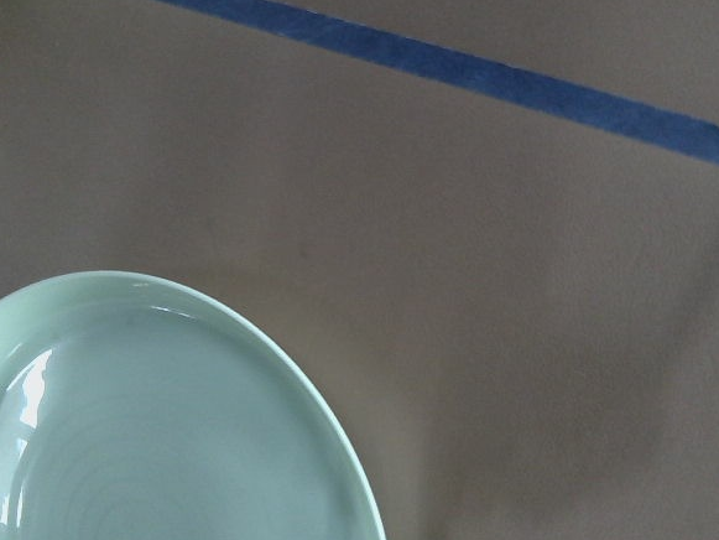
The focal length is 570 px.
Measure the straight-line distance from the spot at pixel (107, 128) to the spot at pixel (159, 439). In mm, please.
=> 113
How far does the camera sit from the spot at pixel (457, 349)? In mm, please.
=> 171
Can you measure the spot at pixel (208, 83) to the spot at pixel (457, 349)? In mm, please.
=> 122
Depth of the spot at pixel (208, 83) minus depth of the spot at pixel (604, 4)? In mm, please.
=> 34
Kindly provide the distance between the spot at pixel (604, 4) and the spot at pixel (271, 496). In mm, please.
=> 178
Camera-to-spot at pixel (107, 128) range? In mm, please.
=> 209
